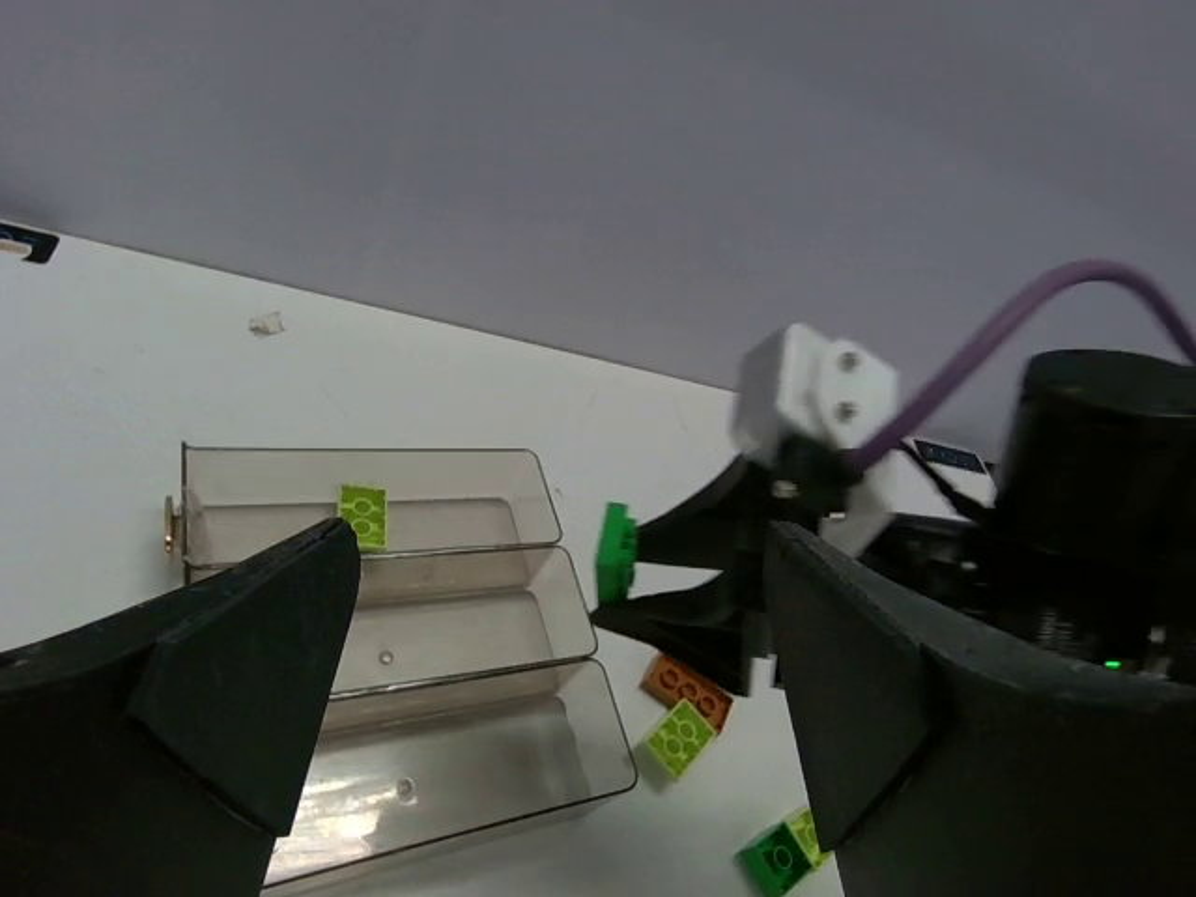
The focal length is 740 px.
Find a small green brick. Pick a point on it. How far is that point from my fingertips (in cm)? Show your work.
Where the fingertips would meet: pixel (557, 538), depth ≈ 14.9 cm
Small green brick: pixel (683, 733), depth ≈ 49.0 cm
Ahead = object depth - fingertip depth = 49.0 - 14.9 = 34.1 cm
Right of the fingertips ≈ 7.2 cm
Down from the fingertips ≈ 16.9 cm
Straight-line distance = sqrt(ahead^2 + right^2 + down^2) = sqrt(34.1^2 + 7.2^2 + 16.9^2) = 38.7 cm
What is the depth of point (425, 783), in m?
0.421
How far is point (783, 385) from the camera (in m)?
0.214
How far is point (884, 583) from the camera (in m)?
0.107
